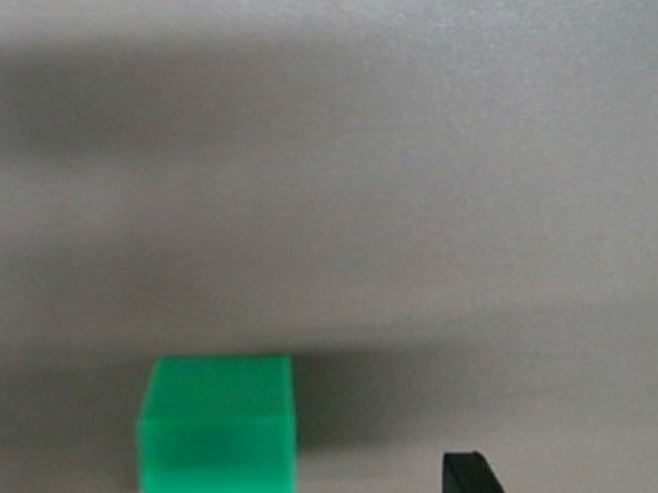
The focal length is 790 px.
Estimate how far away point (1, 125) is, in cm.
19.3
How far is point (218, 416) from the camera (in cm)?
17.4
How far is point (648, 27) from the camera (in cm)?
18.8
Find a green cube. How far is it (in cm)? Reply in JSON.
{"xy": [216, 455], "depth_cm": 17.4}
